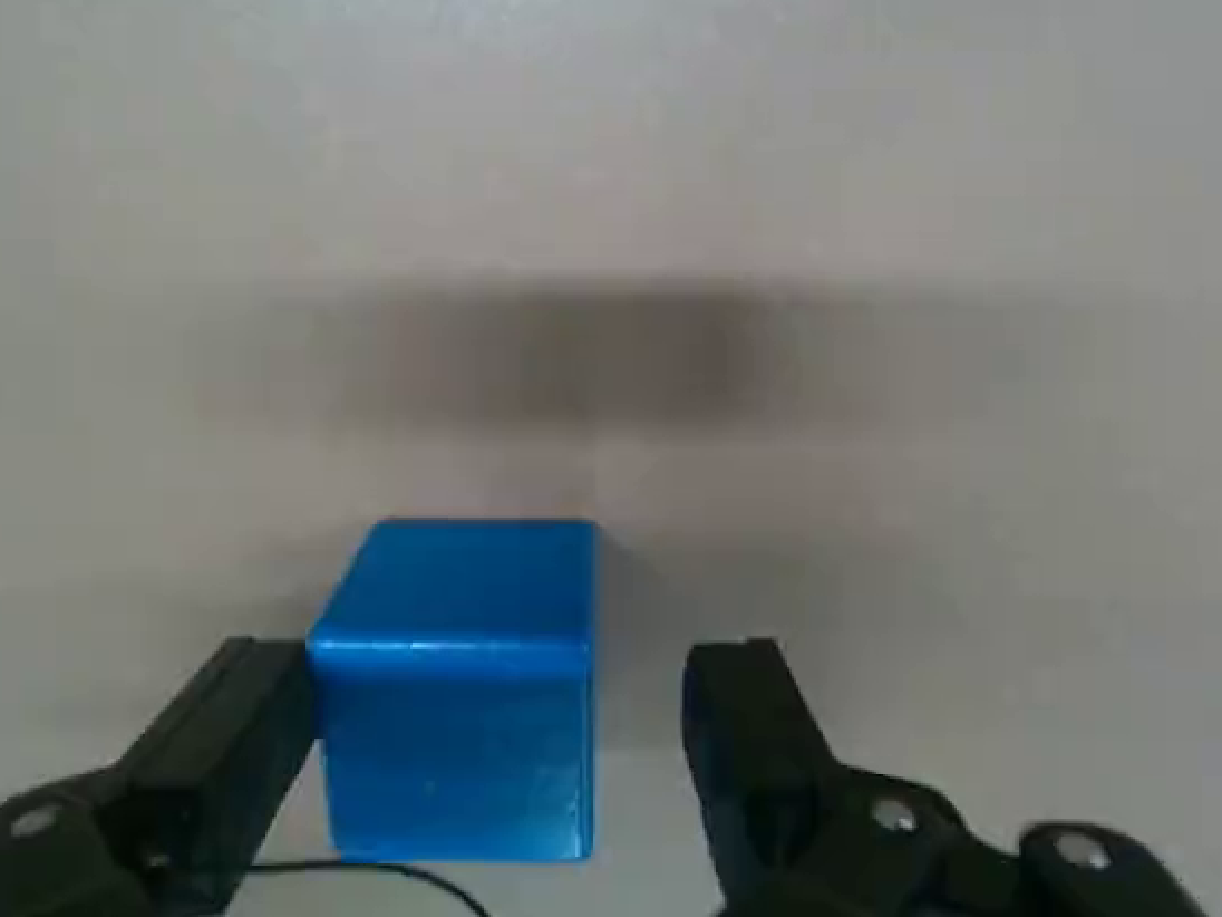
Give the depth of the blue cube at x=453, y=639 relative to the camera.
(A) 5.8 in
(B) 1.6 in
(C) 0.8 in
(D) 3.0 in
A
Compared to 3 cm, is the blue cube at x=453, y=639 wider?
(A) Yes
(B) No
A
